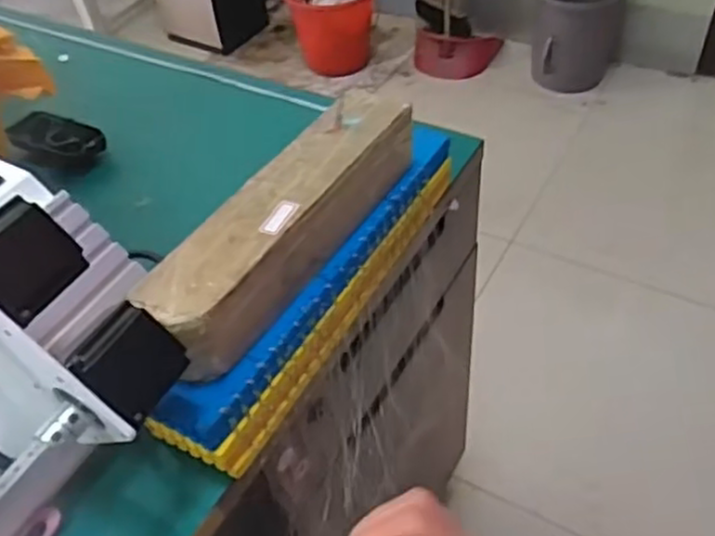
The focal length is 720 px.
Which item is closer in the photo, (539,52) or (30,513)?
(30,513)

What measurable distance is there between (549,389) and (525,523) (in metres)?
0.479

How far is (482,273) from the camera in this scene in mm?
1786

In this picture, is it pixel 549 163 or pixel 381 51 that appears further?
pixel 381 51

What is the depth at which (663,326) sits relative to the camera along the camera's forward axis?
1495 millimetres

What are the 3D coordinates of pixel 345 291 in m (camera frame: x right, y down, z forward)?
(-0.009, 0.019, 0.570)

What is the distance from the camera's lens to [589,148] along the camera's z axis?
6.317 feet

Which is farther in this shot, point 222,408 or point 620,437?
point 620,437

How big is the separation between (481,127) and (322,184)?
1.685 meters

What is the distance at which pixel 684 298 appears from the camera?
1.517 m

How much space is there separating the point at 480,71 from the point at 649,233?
3.681 feet

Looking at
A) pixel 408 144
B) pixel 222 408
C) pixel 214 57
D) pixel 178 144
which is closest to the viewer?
pixel 222 408

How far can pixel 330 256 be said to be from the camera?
1.836ft

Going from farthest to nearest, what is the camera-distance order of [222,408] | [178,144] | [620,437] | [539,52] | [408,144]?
[539,52], [620,437], [178,144], [408,144], [222,408]

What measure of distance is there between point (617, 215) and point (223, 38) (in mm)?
1680

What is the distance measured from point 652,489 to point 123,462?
120.5 cm

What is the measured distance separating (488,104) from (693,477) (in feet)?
4.303

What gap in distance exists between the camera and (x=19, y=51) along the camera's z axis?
66.5 cm

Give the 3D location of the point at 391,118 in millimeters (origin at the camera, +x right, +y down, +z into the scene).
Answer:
(28, -123, 593)

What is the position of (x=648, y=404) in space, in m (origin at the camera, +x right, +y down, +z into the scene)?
(0.590, 0.278, 1.462)

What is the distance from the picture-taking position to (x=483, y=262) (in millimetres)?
1799

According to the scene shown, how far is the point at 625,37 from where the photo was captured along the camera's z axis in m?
2.500

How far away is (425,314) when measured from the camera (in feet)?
2.445
